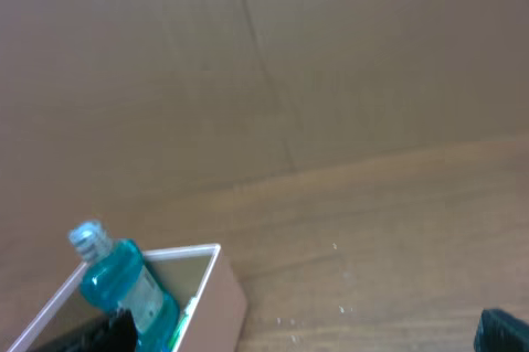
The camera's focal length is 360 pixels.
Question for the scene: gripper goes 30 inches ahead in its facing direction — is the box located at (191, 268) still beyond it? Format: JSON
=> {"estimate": false}
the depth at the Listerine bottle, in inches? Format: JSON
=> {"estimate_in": 14.8}
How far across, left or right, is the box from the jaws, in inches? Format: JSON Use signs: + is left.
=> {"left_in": 5.3}
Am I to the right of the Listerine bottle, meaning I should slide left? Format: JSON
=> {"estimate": true}
